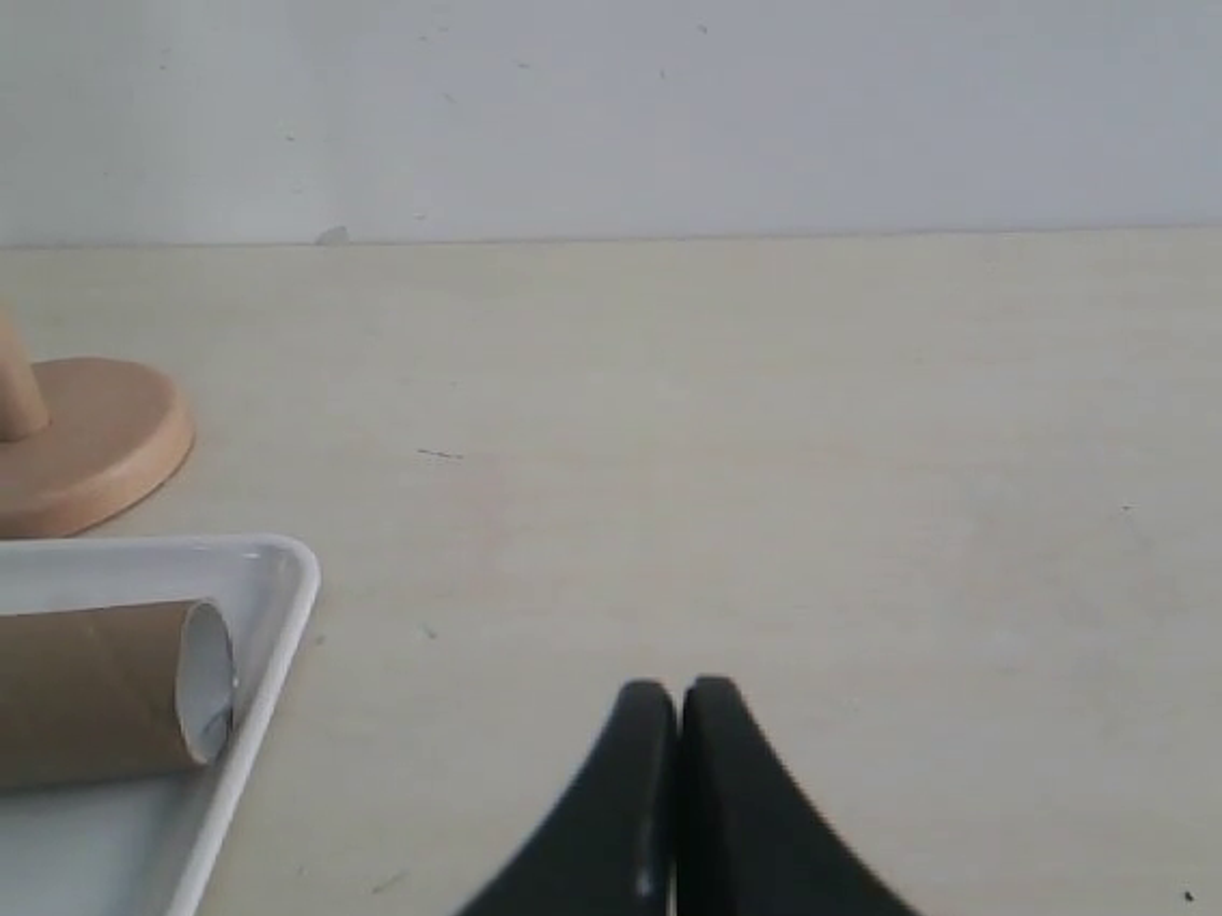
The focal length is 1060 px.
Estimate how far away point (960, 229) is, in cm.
67.2
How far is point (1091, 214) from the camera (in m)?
0.67
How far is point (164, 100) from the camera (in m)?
0.62
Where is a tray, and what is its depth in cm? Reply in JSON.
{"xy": [102, 863], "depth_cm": 31.1}
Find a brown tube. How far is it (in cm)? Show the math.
Pixel: (113, 690)
Edge pixels: (107, 609), (121, 777)
Apparent size = √((121 − 107)² + (777 − 609)²) = 169 px
Physical size ≈ 5.0 cm
Distance = focal length × physical size / apparent size = 1060 × 5.0 / 169 = 31.4 cm
